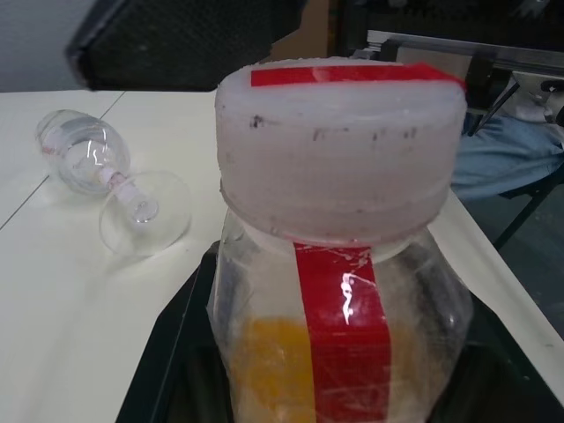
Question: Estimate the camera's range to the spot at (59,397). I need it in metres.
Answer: 0.179 metres.

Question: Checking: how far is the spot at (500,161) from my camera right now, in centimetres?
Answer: Its depth is about 84.1 centimetres.

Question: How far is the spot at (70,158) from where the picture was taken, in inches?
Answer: That's 11.3 inches.

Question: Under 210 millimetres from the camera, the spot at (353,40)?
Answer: yes

